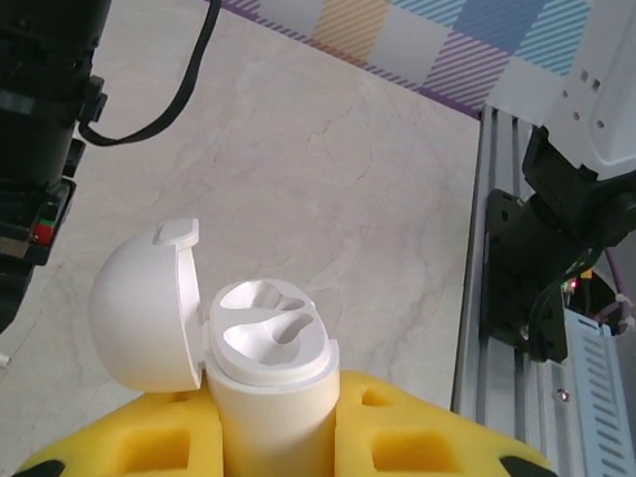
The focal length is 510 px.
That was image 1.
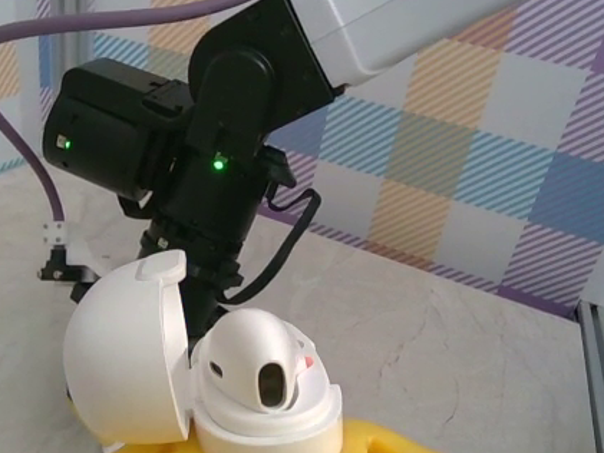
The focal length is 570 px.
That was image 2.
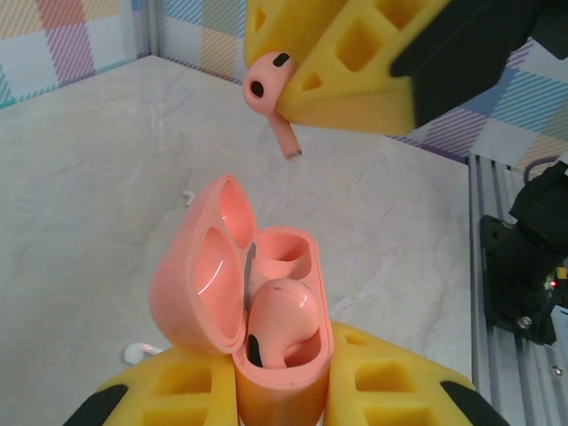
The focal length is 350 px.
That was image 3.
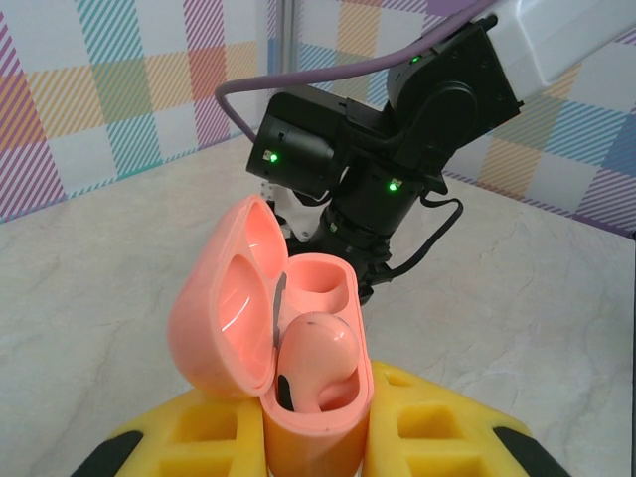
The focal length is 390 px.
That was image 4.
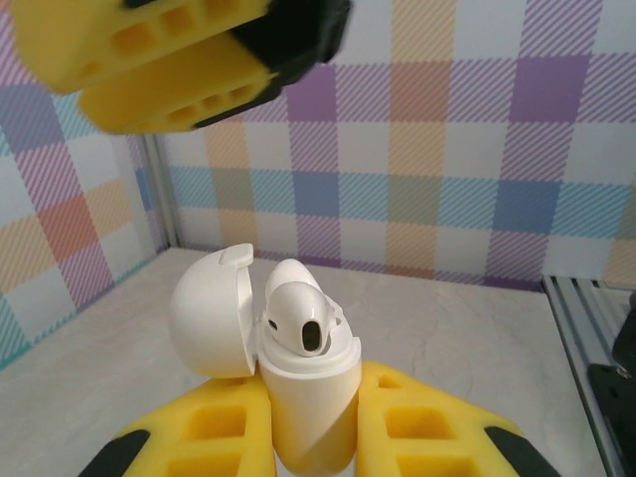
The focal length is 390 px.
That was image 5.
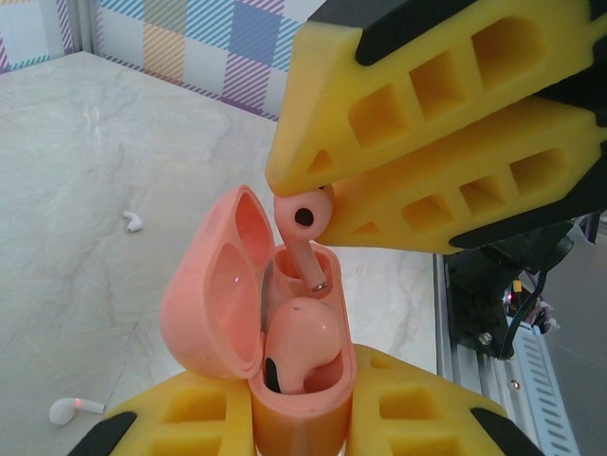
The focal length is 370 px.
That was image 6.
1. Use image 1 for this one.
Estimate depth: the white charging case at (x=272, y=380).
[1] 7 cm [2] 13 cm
[1]
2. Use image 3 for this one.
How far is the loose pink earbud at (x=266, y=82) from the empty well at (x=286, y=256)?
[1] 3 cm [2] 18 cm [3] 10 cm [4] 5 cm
[4]
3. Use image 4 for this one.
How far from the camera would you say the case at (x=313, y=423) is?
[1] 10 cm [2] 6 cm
[2]
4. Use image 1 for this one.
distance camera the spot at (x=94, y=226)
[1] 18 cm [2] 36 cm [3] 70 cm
[2]
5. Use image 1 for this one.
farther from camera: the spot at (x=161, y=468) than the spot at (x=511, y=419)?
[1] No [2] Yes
[1]
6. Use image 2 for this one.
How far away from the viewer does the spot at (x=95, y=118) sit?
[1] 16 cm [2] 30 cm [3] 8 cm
[2]
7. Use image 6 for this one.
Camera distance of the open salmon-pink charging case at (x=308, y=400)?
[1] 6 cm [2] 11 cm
[1]
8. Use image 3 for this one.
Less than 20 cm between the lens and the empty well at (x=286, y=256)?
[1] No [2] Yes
[2]
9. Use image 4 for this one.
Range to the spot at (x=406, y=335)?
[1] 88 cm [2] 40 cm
[2]
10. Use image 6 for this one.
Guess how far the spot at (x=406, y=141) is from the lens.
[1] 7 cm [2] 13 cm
[1]
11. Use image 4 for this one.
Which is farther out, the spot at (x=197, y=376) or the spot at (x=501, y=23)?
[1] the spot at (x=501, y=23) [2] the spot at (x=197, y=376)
[1]
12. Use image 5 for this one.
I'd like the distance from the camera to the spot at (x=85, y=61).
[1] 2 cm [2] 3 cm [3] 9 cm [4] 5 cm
[3]
